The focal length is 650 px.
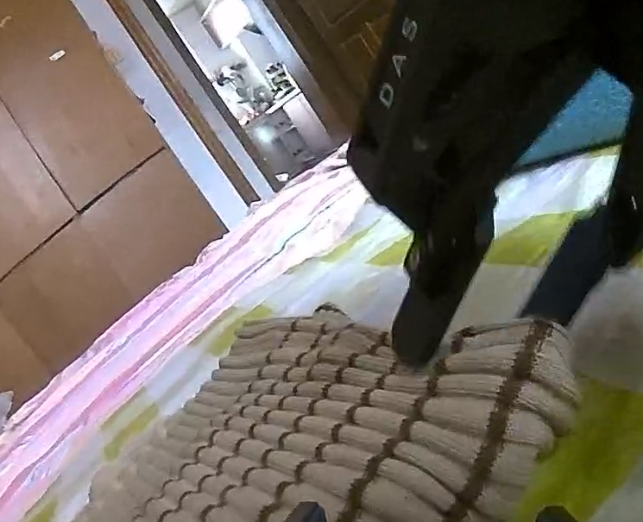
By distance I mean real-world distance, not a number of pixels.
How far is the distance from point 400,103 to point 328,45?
3.218 m

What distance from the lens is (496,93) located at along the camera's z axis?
0.442ft

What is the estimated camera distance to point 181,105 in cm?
276.1

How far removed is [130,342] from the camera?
88.0cm

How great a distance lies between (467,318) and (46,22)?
237.2 cm

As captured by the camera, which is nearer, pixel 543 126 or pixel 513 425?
pixel 543 126

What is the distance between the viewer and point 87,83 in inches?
87.42

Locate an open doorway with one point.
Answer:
(225, 56)

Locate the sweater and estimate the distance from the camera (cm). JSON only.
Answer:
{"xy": [389, 427], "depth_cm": 19.2}

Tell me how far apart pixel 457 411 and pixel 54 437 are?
0.668 metres

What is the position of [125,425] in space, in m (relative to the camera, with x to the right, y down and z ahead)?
(-0.161, 0.126, 0.492)

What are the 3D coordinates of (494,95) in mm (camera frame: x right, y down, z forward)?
(36, -37, 135)

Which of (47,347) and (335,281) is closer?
(335,281)

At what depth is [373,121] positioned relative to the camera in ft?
0.474

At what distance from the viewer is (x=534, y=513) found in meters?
0.161

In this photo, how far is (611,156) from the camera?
34.8 centimetres

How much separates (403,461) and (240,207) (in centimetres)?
262.6

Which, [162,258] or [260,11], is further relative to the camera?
[260,11]

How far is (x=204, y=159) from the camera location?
2608 millimetres
